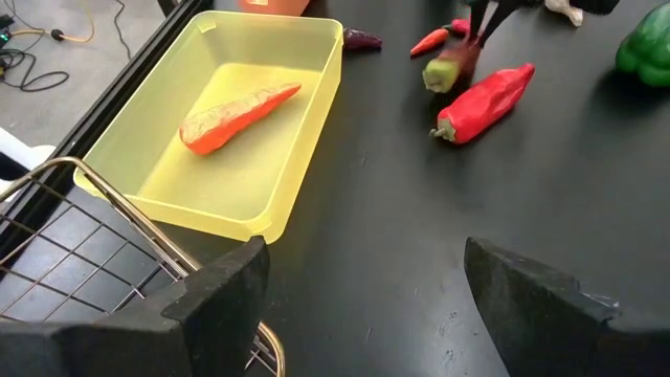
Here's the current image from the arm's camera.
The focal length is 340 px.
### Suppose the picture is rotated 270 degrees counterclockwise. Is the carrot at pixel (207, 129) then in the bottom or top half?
top

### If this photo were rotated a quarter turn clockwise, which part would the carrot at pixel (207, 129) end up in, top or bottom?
top

